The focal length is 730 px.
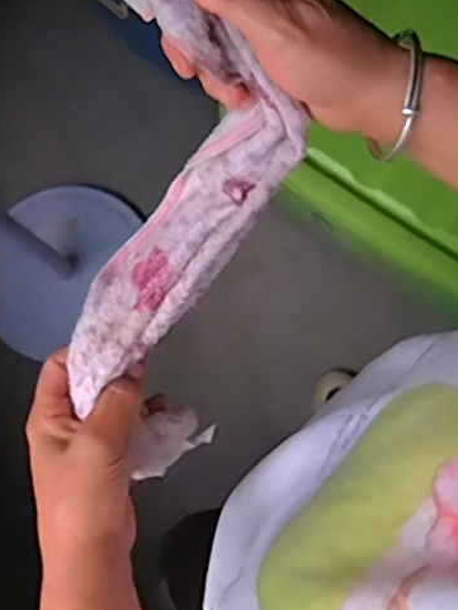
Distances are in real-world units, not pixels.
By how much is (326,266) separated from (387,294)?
0.117 m

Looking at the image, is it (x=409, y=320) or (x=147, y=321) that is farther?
(x=409, y=320)

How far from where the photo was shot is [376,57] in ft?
1.093

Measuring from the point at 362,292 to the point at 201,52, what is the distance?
0.996 m

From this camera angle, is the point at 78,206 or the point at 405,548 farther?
the point at 78,206

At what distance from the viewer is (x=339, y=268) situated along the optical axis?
1.287m

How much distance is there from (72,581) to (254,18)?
0.297 m

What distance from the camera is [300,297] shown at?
4.278 ft

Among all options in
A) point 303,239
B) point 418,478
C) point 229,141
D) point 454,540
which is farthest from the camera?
point 303,239

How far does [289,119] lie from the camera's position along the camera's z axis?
37.1 centimetres

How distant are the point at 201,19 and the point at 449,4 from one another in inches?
34.35

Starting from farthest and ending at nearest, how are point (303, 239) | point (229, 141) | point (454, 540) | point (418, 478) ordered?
point (303, 239)
point (229, 141)
point (418, 478)
point (454, 540)

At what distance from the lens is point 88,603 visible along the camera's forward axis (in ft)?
1.297

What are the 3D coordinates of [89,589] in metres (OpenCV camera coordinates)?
(-0.073, 0.147, 0.396)

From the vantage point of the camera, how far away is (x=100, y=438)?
40.8cm

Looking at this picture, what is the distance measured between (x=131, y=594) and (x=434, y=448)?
0.228 meters

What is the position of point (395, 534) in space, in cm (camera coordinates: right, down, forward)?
(5.7, 7.9, 26.0)

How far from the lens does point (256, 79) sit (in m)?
0.356

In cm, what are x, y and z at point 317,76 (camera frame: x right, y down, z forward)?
(4.2, -10.7, 33.6)

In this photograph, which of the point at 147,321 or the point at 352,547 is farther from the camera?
the point at 147,321

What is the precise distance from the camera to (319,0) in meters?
0.326

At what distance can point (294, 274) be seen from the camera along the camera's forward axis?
1293 mm

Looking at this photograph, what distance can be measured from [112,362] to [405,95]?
21.2 centimetres
